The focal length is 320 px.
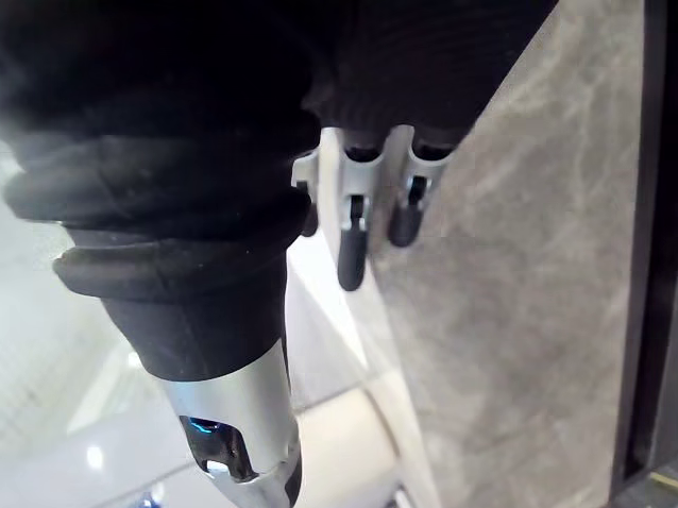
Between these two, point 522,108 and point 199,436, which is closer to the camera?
point 199,436

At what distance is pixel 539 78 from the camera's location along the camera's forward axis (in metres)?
0.118

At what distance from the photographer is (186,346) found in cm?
6.2

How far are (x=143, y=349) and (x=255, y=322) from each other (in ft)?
0.073

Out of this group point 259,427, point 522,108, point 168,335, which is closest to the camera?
point 168,335

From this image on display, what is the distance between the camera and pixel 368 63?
63mm

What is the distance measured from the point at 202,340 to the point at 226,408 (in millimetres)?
22

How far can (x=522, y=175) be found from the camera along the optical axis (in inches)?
5.10

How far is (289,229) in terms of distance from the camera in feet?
0.206

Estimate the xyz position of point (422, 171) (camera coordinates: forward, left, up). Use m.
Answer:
(0.110, -0.028, 0.028)

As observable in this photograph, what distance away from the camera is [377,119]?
0.262ft

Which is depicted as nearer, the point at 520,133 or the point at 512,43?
the point at 512,43

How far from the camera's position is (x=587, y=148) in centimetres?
13.2

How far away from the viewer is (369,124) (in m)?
0.082

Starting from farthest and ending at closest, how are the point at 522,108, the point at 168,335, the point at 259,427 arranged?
the point at 522,108 > the point at 259,427 > the point at 168,335

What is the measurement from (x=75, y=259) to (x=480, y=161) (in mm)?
125

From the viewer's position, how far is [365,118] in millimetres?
79

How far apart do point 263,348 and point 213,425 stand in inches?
0.96

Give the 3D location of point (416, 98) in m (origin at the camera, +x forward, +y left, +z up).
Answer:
(0.074, -0.017, 0.035)

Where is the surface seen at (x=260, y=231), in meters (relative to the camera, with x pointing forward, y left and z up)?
(0.058, 0.014, 0.004)

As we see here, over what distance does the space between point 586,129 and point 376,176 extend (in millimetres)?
88

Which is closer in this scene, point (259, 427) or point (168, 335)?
point (168, 335)
